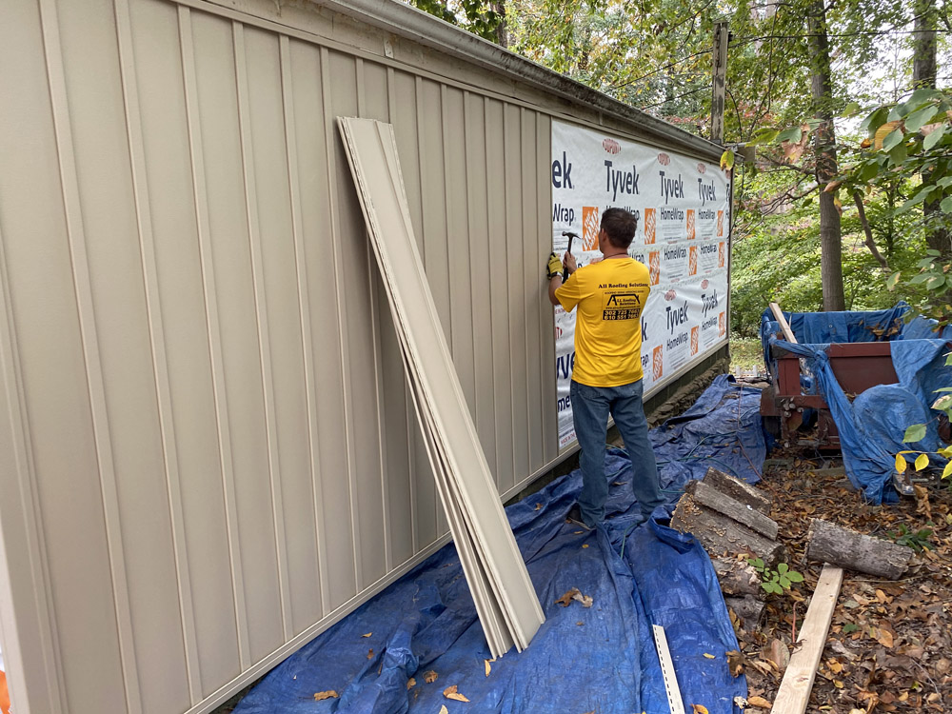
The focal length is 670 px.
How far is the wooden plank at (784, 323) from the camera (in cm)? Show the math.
Endpoints: (772, 301), (793, 343)
Physical span: about 44.1 cm
Apparent span = sqrt((793 - 772)^2 + (343 - 301)^2) = 47 px
Distance = focal length * physical span / apparent span = 670 * 44.1 / 47 = 628.7 cm
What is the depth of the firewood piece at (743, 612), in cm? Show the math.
Endpoints: (725, 603), (765, 603)
Physical span: about 18.8 cm
Apparent span = 765 - 725 = 40 px
Distance = focal length * physical span / apparent span = 670 * 18.8 / 40 = 314.9 cm
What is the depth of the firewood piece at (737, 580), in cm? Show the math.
Endpoints: (712, 559), (762, 598)
Physical span: about 30.9 cm
Apparent span = sqrt((762 - 712)^2 + (598 - 559)^2) = 63 px
Distance = focal length * physical span / apparent span = 670 * 30.9 / 63 = 328.6 cm
